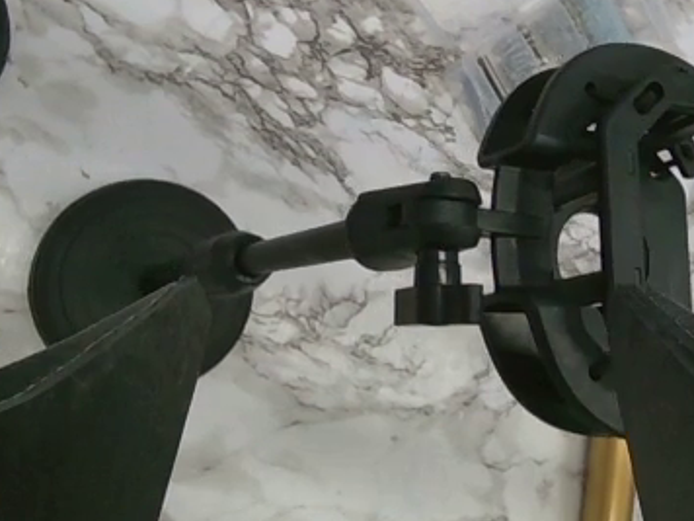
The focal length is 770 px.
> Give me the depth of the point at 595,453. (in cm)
53
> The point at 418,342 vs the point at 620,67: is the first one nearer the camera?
no
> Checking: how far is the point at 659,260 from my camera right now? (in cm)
22
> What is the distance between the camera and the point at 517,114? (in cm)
19
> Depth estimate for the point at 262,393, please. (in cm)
44
